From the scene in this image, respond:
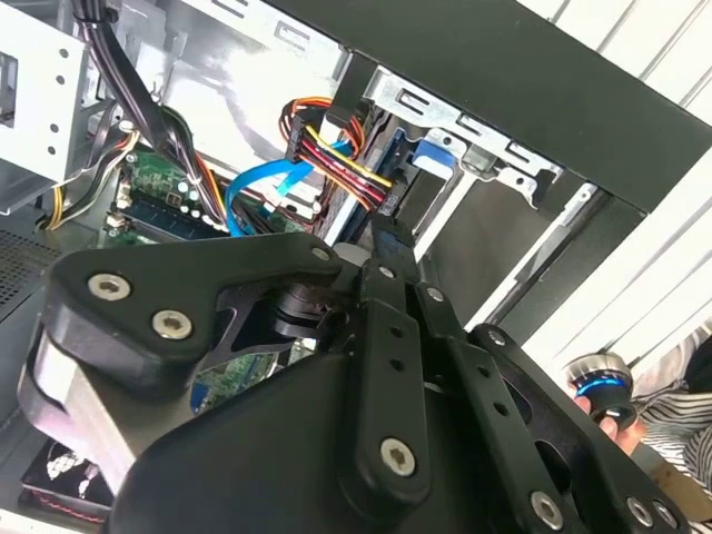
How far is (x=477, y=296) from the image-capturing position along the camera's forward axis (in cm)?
25.8

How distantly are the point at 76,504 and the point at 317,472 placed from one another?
0.37 m

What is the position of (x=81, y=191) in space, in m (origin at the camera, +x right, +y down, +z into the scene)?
(-0.219, -0.059, 0.353)

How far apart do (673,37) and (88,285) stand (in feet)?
1.25

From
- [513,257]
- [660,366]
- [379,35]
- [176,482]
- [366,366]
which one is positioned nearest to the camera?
[176,482]

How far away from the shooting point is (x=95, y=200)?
349 millimetres

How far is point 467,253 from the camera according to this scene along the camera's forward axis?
0.976 feet

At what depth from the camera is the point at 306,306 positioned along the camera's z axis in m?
0.11

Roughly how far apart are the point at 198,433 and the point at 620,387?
0.47m

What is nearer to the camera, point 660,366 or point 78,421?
point 78,421

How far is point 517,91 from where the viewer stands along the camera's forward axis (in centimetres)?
15.0

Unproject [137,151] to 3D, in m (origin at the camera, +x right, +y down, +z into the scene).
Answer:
(-0.163, -0.085, 0.330)

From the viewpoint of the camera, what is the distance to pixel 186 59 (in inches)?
12.15

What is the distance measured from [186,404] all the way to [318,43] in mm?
125

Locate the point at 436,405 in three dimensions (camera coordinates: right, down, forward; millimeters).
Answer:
(17, 28, 89)

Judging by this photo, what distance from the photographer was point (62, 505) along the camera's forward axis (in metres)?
0.33

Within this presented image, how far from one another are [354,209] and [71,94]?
0.400ft

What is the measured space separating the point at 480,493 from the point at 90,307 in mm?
68

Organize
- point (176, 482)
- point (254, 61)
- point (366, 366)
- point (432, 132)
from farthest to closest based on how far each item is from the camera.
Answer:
point (254, 61)
point (432, 132)
point (366, 366)
point (176, 482)

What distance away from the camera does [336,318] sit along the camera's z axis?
4.41 inches

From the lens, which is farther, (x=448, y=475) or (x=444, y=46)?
(x=444, y=46)

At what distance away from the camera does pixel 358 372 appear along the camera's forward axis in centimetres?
7.8

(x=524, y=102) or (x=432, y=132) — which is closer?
(x=524, y=102)
